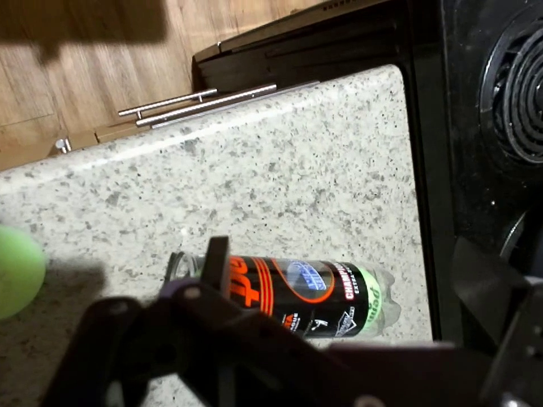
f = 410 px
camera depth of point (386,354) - 9.5cm
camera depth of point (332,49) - 56.5cm
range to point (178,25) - 116.9cm
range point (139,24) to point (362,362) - 122.2cm
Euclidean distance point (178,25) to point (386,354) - 123.6cm
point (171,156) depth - 36.1cm
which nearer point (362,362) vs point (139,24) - point (362,362)
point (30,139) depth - 107.8cm
